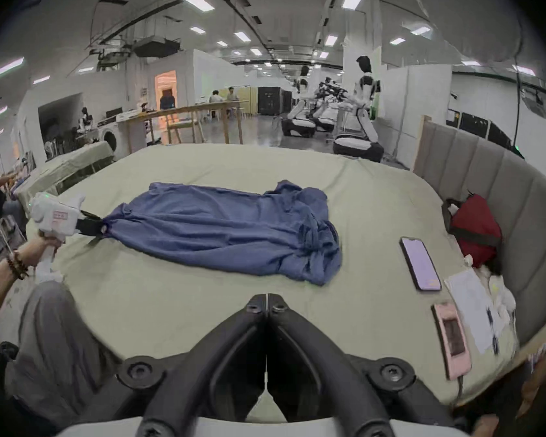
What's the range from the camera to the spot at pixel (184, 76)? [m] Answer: The spot at pixel (184, 76) sits about 4.984 metres away.
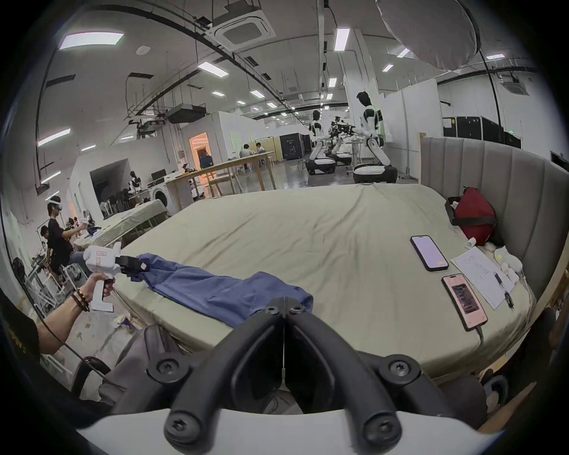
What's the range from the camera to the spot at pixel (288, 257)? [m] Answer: The spot at pixel (288, 257) sits about 0.504 metres away.
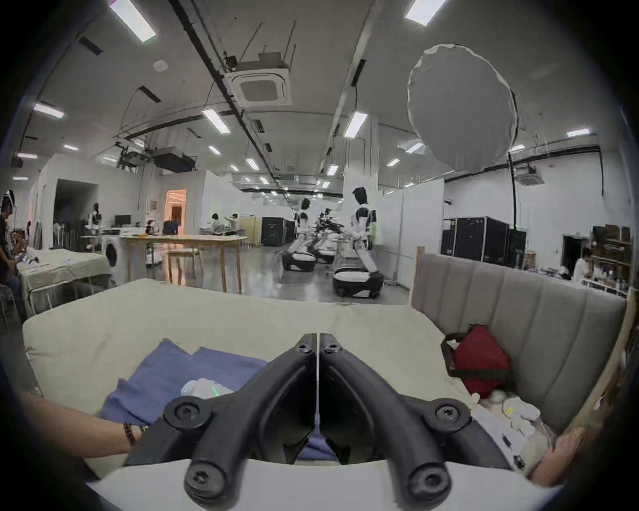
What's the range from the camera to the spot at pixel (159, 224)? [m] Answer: The spot at pixel (159, 224) sits about 5.834 metres away.
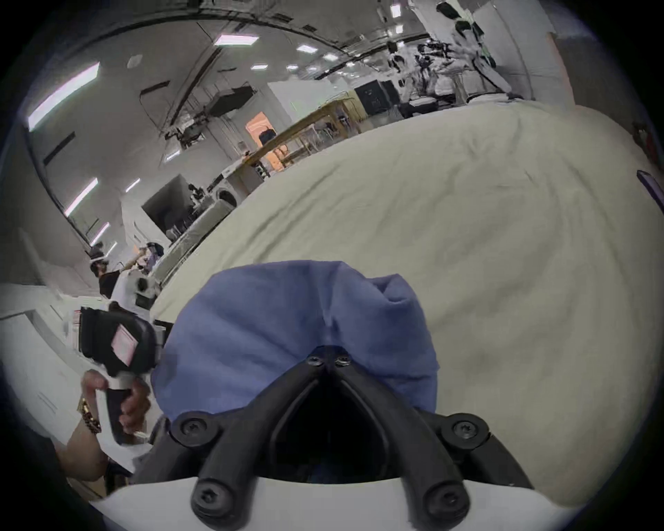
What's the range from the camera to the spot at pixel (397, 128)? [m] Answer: The spot at pixel (397, 128) sits about 0.577 metres away.
